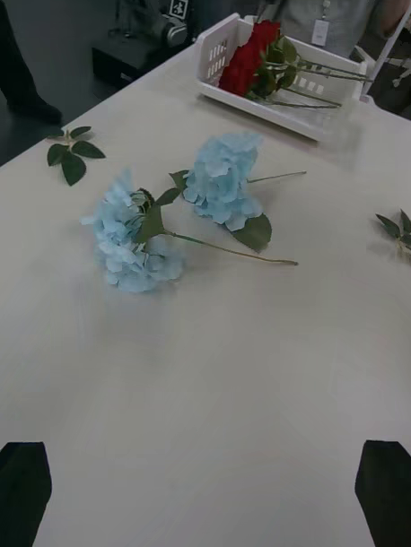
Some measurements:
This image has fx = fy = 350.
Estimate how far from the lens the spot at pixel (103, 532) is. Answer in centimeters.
30.4 cm
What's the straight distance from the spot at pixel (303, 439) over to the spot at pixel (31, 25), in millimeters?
3298 mm
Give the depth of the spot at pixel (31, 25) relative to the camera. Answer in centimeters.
259.2 cm
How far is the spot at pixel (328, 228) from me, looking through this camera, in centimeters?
62.7 cm
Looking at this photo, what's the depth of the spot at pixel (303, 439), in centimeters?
38.8 cm
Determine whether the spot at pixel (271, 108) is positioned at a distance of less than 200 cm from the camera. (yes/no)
yes
